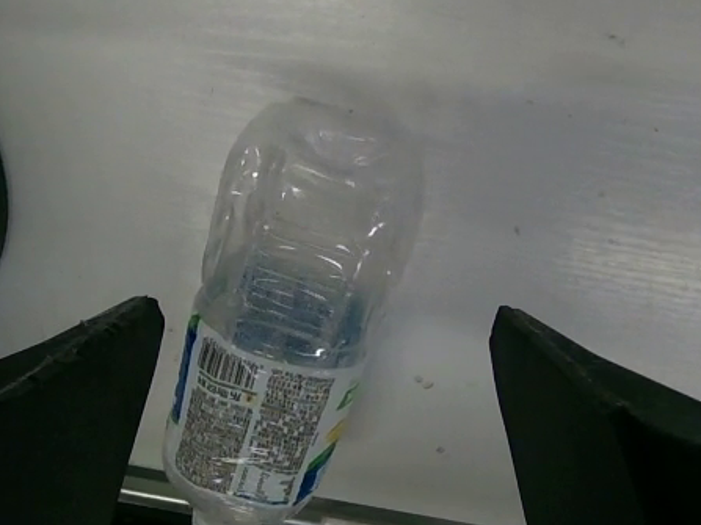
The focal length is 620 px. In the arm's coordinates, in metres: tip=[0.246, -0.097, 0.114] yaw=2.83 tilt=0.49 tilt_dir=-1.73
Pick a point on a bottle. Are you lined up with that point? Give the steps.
Bottle: pixel (319, 199)
Going straight down, the gripper lands at: (355, 190)
Gap right in the picture ≈ -0.016 m
Gap up in the picture ≈ -0.004 m
Picture right, in the arm's axes = (cos(yaw), sin(yaw)) = (cos(2.83), sin(2.83)) = (-0.952, 0.307)
Picture up, in the arm's axes = (-sin(yaw), cos(yaw)) = (-0.307, -0.952)
Move = gap right · picture right + gap up · picture up = -0.016 · (-0.952, 0.307) + (-0.004) · (-0.307, -0.952) = (0.016, -0.001) m
Goal = tip + move = (0.246, -0.097) + (0.016, -0.001) = (0.262, -0.098) m
Length of the move = √(0.016² + (-0.001)²) = 0.016 m
Lined up (within 0.02 m)? 0.016 < 0.02, so yes
